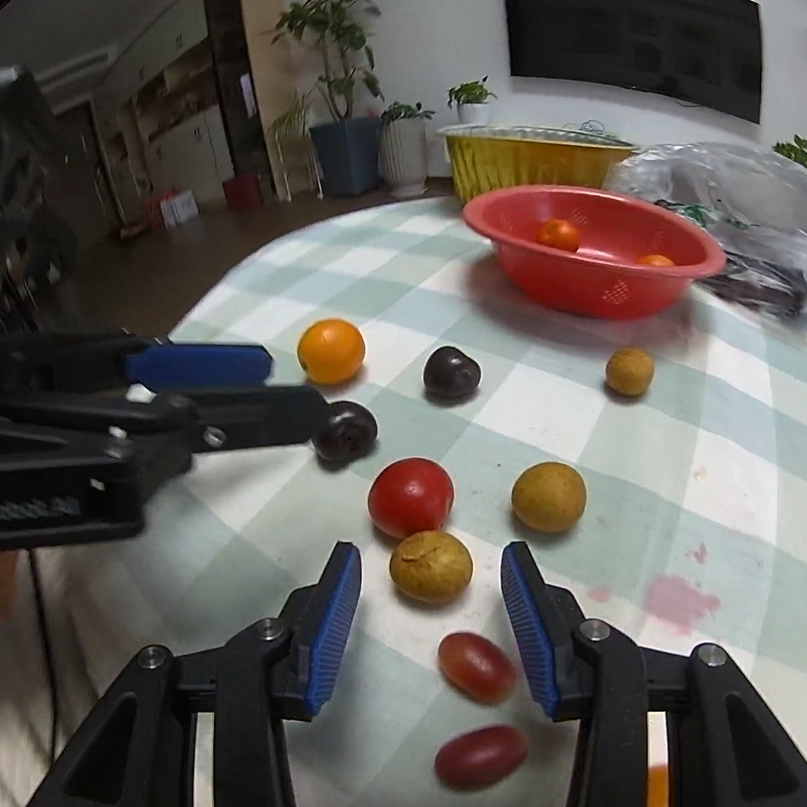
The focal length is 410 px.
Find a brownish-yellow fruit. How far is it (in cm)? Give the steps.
Location: (548, 496)
Endpoints: (511, 497), (585, 497)
Apparent size = 585 - 511 = 74 px
Actual size ≈ 2.8 cm
Distance from the camera = focal length * actual size / apparent size = 410 * 2.8 / 74 = 15.5 cm
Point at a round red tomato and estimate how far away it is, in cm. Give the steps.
Location: (411, 496)
Endpoints: (368, 507), (452, 486)
Apparent size = sqrt((452 - 368)^2 + (507 - 486)^2) = 87 px
Actual size ≈ 3.2 cm
Distance from the camera = focal length * actual size / apparent size = 410 * 3.2 / 87 = 15.1 cm
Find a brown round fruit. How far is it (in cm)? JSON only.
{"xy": [629, 369], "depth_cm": 18.8}
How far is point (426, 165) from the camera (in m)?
2.03
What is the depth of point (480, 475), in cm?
17.7
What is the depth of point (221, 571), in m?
0.15
